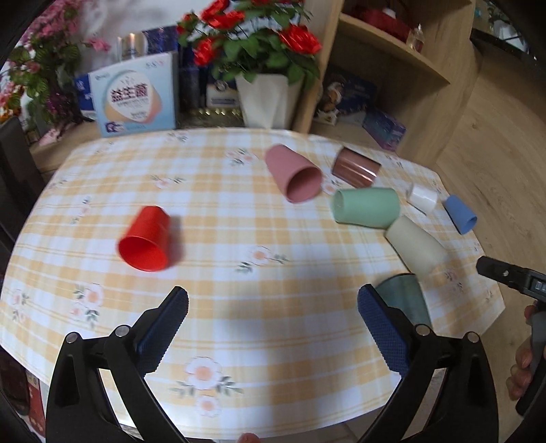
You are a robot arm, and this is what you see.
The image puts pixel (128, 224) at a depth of 27.5 centimetres.
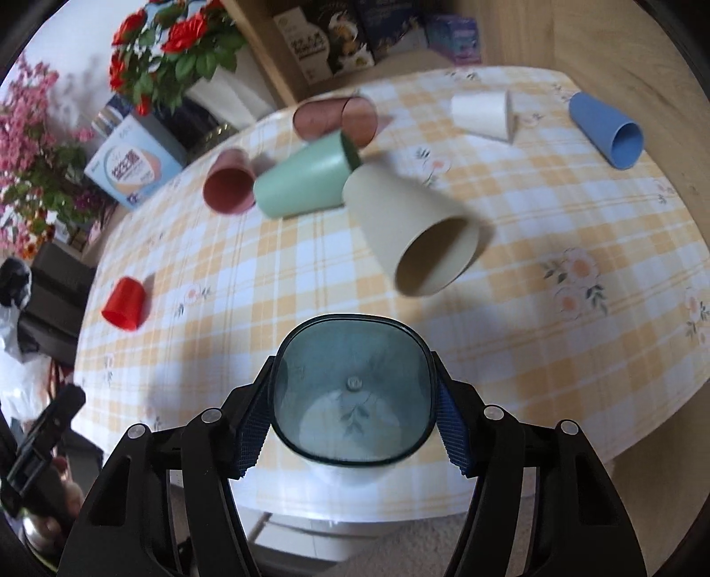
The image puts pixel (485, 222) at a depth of 21.8 centimetres.
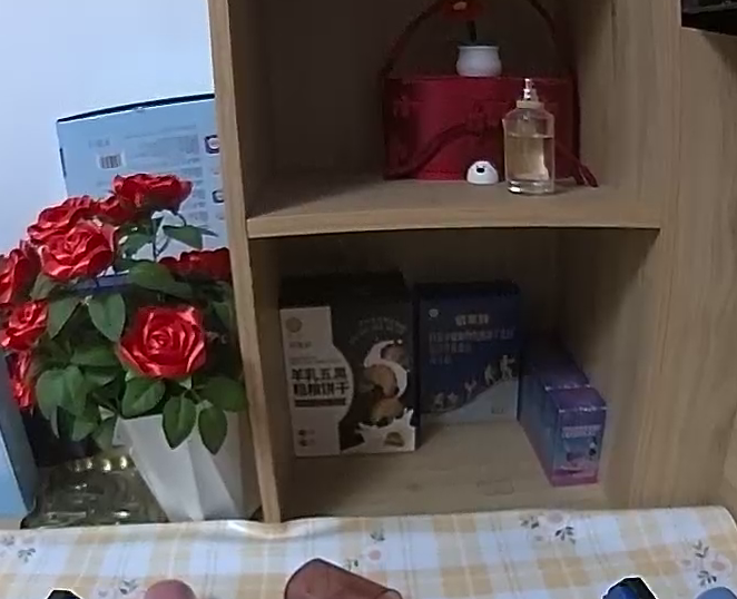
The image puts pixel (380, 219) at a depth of 65.1 centimetres.
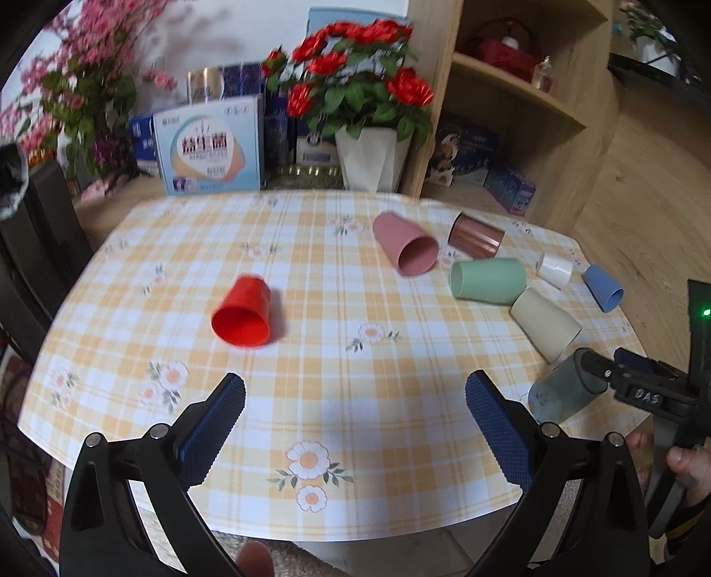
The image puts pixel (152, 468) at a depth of 4.6 centimetres.
